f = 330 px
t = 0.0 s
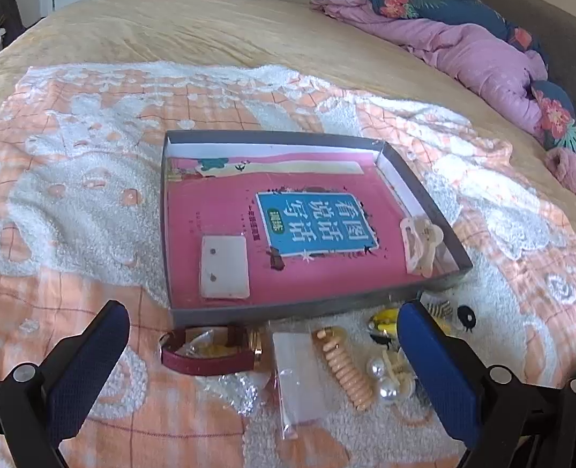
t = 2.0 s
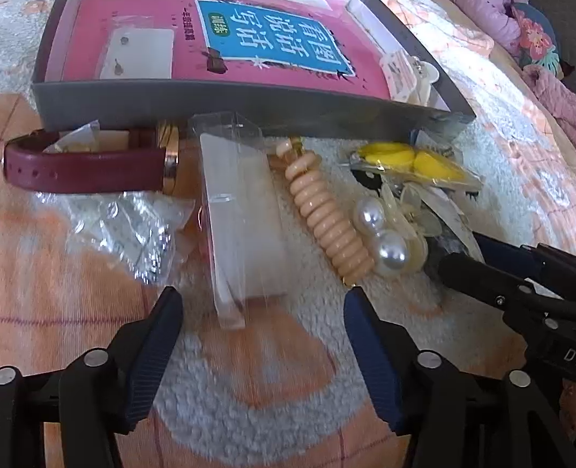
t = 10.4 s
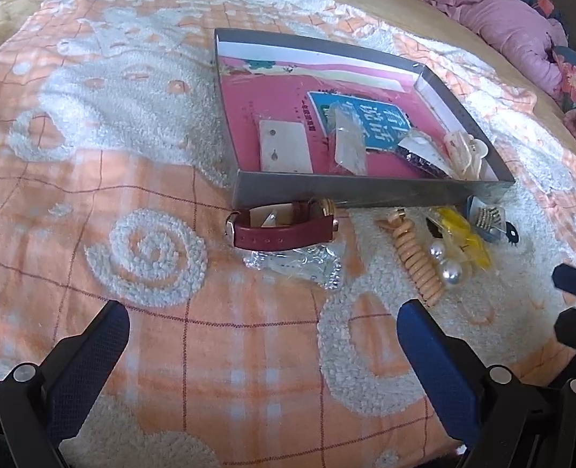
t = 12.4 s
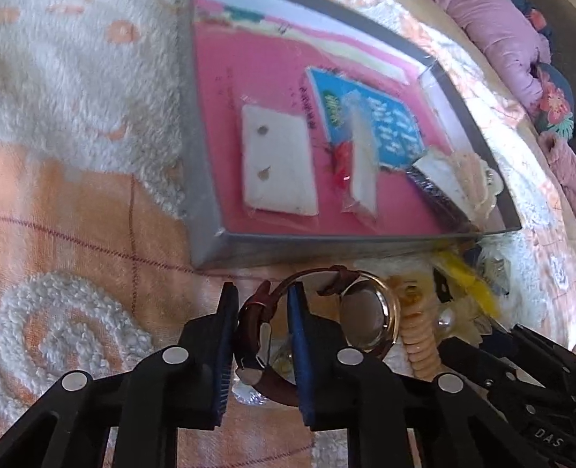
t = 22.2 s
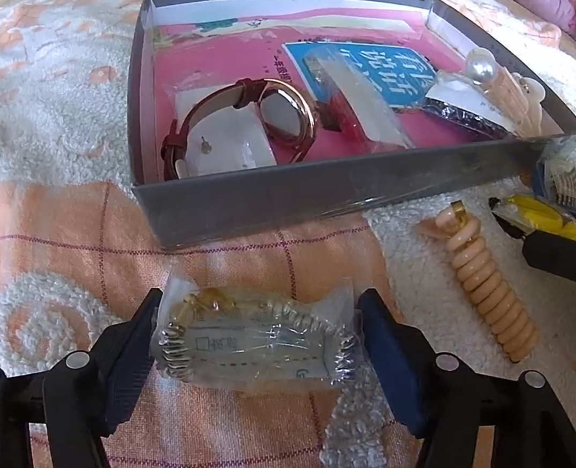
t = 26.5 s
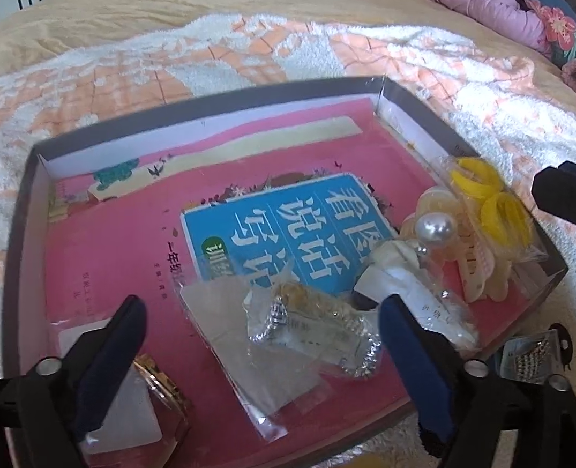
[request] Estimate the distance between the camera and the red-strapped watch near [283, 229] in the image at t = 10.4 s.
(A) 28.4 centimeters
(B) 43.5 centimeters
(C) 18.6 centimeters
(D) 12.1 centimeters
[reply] C
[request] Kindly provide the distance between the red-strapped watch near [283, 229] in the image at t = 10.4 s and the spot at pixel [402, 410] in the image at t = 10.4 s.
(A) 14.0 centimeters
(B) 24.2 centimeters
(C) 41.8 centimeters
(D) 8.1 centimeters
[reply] A
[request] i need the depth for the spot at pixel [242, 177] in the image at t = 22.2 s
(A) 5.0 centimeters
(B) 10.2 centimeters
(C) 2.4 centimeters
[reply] B
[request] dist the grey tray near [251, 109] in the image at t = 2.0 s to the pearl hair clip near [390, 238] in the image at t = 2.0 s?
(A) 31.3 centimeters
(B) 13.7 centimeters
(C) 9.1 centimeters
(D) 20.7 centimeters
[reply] C
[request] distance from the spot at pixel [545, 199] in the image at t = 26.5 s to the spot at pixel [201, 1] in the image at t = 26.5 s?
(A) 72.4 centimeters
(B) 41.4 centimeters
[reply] A
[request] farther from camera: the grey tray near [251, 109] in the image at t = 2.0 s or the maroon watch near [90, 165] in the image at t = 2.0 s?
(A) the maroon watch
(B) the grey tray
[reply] B
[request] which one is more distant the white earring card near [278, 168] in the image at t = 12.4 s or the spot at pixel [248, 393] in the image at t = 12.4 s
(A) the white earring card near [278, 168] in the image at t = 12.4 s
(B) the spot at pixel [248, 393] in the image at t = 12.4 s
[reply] A
